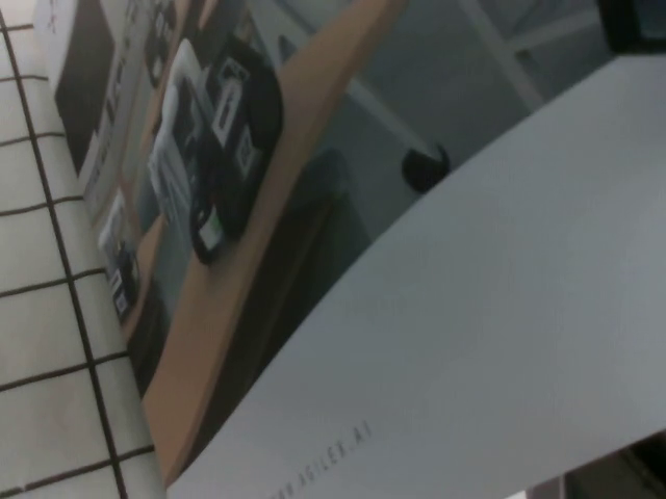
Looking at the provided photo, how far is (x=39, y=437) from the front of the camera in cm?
25.9

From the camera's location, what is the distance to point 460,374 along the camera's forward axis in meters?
0.131

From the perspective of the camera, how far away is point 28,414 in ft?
0.860

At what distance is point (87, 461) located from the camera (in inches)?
10.13

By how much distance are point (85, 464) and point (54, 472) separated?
1.2 centimetres

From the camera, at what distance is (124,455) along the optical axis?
0.262 meters

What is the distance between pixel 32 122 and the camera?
0.332 m

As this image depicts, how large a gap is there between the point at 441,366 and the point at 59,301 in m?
0.214

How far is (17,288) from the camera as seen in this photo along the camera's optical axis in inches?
11.37

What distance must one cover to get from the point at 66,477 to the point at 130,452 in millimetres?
25

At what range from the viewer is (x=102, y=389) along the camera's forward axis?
0.273 m

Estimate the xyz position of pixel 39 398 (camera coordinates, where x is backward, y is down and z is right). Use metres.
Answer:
(-0.267, 0.057, -0.121)

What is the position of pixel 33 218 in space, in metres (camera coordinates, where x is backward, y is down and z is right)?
(-0.308, -0.022, -0.143)

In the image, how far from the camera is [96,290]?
0.294 m

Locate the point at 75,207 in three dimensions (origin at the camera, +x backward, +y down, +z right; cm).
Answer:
(-31.2, -2.8, -12.4)

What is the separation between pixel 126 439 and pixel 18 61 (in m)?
0.215

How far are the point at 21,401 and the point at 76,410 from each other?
22 millimetres
